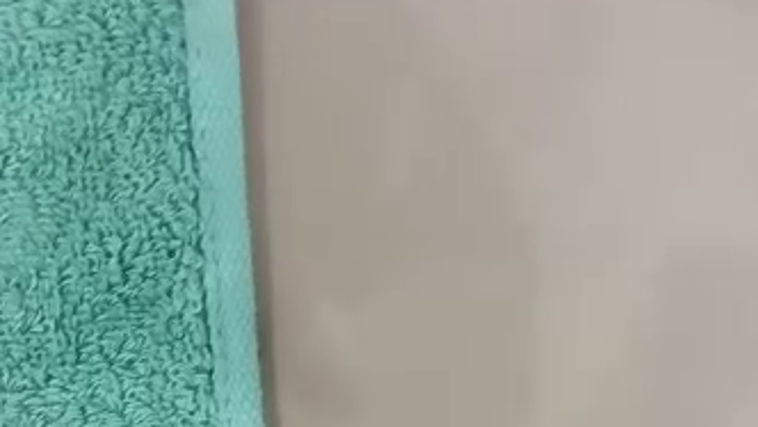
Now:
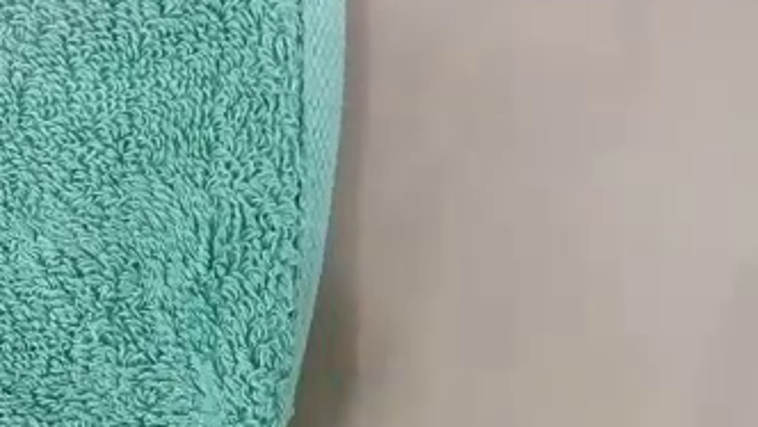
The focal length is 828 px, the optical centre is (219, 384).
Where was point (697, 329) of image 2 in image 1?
[625, 329]
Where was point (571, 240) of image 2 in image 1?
[485, 242]
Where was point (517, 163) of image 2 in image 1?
[423, 163]
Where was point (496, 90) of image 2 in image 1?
[399, 88]
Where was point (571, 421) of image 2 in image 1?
out of view
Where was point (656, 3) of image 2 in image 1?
out of view
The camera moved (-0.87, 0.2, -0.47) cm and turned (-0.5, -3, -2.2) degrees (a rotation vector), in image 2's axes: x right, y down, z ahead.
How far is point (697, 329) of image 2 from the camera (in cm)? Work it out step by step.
Same point in image 1: (625, 329)
Lens distortion: too large to triangulate
Estimated depth ≈ 12.8 cm
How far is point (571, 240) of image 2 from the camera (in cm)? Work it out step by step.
Same point in image 1: (485, 242)
Lens distortion: too large to triangulate
Estimated depth ≈ 12.6 cm
